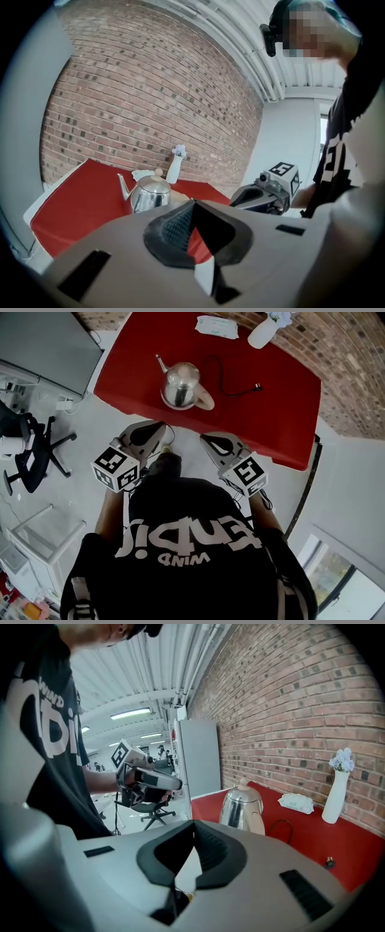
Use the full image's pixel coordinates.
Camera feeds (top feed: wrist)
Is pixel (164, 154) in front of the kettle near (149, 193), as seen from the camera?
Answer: No
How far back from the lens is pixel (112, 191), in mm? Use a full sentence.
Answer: From the lens, pixel (112, 191) is about 347 mm away.
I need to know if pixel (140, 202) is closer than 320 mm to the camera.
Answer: Yes
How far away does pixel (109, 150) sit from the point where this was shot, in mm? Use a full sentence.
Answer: The estimated depth of pixel (109, 150) from the camera is 537 mm.
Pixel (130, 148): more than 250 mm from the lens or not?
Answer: Yes
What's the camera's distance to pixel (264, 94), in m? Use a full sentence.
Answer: From the lens, pixel (264, 94) is about 1.466 m away.
